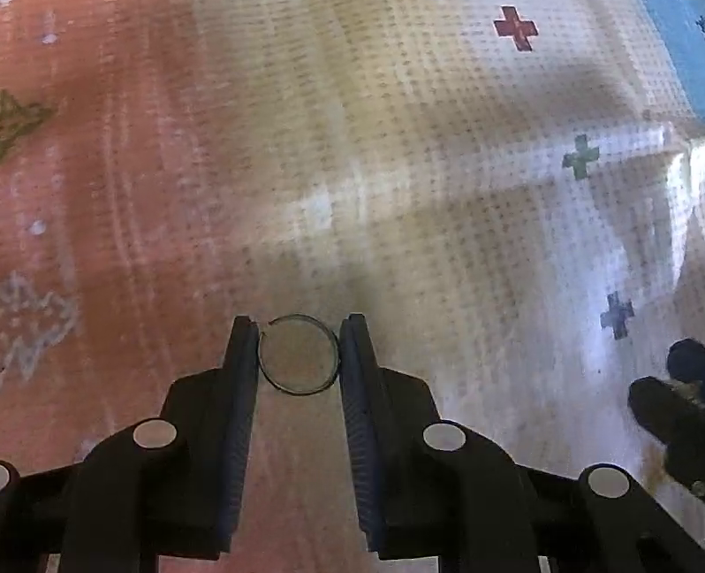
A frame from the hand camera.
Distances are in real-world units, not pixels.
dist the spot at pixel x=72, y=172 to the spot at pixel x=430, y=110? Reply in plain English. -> The real-world distance between the spot at pixel x=72, y=172 and the spot at pixel x=430, y=110 is approximately 111 millimeters.
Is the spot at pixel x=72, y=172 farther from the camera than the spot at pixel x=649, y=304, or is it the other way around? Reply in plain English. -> Looking at the spot at pixel x=72, y=172 and the spot at pixel x=649, y=304, the one further back is the spot at pixel x=649, y=304.
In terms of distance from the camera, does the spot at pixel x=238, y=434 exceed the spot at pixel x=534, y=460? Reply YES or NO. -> NO.
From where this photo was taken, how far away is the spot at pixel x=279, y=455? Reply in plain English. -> Measured from the camera, the spot at pixel x=279, y=455 is 142 millimeters away.
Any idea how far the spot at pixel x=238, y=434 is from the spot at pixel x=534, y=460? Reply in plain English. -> The real-world distance between the spot at pixel x=238, y=434 and the spot at pixel x=534, y=460 is approximately 108 millimeters.
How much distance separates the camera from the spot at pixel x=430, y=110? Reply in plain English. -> Along the camera's viewing axis, the spot at pixel x=430, y=110 is 163 millimeters out.
